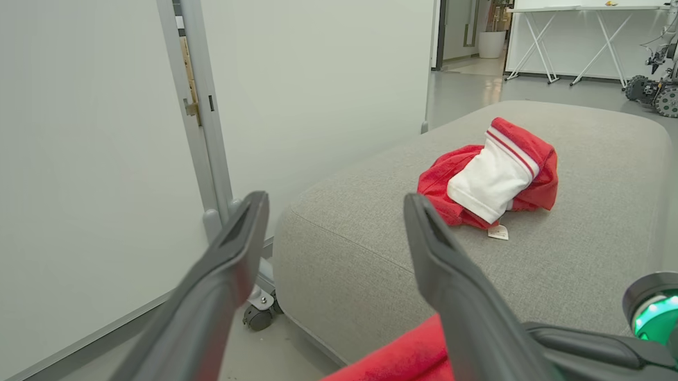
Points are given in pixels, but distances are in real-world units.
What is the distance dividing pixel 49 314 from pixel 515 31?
4.297 metres

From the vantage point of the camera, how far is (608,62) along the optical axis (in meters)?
3.118

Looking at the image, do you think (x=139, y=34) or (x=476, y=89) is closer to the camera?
(x=139, y=34)

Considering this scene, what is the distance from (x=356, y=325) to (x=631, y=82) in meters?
3.129

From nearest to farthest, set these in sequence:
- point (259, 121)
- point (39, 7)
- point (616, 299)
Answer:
point (616, 299) → point (39, 7) → point (259, 121)

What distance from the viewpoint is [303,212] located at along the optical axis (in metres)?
0.595

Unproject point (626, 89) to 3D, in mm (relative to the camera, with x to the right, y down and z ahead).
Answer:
(2196, -768, 2576)

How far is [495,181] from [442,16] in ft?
14.340

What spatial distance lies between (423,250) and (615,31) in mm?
4056

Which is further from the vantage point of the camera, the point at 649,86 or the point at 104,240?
the point at 649,86

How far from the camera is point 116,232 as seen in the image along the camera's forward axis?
0.654m

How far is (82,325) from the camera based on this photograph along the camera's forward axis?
2.124 feet

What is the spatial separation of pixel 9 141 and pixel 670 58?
11.712 ft

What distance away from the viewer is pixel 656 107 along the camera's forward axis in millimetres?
2317

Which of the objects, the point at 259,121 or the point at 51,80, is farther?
the point at 259,121

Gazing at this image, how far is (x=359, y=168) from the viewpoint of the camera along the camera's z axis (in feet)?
2.268

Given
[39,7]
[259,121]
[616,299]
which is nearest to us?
[616,299]

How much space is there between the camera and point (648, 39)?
2.840 metres

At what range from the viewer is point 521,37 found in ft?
11.839

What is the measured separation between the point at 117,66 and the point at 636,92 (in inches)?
127.92

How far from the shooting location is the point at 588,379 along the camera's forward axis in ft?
0.404

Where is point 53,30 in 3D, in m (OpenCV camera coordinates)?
(-0.452, -0.253, 0.500)

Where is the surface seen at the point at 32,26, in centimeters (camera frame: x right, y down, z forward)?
(-46.8, -25.2, 47.9)
